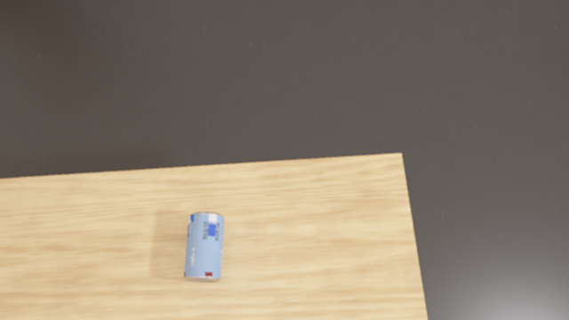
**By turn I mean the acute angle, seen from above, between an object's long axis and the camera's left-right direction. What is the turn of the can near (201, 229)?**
roughly 89°

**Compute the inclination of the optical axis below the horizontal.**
roughly 71°

